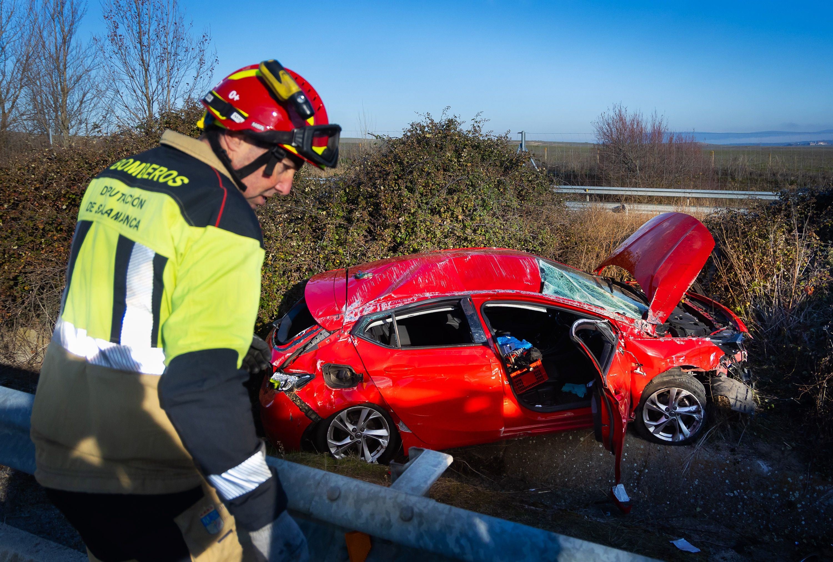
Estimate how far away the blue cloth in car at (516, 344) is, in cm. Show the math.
Opposite edges: (500, 351), (531, 343)
Real size ≈ 28.3 cm
Size in pixels = √((531 − 500)² + (351 − 343)²) = 32 px
Focal length ≈ 500 px
Depth = focal length × real size / size in pixels = 500 × 28.3 / 32 = 442.2 cm
